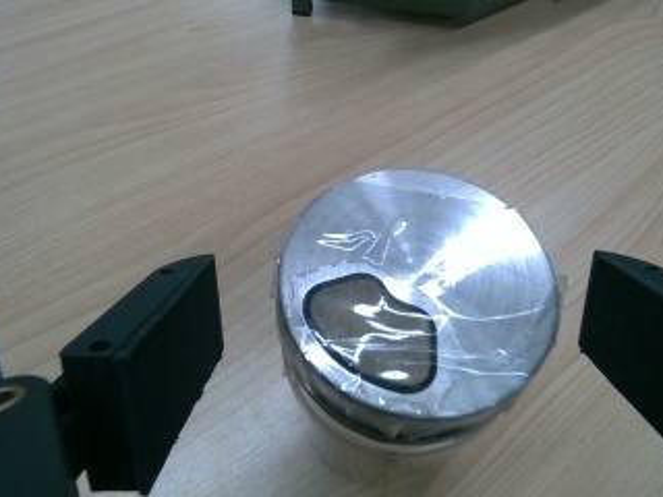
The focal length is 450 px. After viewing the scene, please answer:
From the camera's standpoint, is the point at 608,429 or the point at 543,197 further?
the point at 543,197

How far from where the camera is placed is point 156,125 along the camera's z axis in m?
0.382

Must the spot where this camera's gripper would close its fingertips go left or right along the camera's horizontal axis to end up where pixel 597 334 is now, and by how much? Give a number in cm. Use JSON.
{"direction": "right", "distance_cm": 4.3}

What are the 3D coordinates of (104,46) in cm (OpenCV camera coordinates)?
(-21.7, -19.4, 44.0)

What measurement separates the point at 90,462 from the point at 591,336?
101mm

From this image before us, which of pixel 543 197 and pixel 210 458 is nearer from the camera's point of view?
pixel 210 458

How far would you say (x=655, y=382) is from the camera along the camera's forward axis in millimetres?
78

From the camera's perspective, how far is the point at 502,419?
0.820 ft

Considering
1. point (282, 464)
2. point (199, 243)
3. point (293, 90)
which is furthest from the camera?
point (293, 90)

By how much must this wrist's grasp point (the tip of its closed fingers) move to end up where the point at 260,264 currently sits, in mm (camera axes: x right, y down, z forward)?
(-63, 3, 194)

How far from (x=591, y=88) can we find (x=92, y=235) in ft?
1.477

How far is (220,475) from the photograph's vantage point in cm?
23.5

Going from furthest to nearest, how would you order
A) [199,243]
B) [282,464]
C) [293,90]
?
1. [293,90]
2. [199,243]
3. [282,464]

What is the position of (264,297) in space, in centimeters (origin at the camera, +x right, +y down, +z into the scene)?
(-4.3, 3.1, 29.3)

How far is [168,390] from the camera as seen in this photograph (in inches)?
3.09

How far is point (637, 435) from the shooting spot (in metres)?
0.244

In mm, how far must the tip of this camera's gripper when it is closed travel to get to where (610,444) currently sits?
216

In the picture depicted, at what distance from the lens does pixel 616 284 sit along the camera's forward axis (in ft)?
0.286

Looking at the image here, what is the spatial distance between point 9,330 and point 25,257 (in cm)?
5.3

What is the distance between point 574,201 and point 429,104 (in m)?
0.149

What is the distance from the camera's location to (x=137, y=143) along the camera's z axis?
1.212 feet

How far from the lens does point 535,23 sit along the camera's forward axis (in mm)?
475

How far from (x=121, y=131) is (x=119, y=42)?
0.128 meters

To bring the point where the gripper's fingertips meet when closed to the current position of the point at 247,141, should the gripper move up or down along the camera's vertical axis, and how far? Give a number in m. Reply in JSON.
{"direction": "up", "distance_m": 0.095}

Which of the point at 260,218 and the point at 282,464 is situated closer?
the point at 282,464

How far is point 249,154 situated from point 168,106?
0.305ft

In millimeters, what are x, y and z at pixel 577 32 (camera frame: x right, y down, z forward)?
(264, -233, 467)
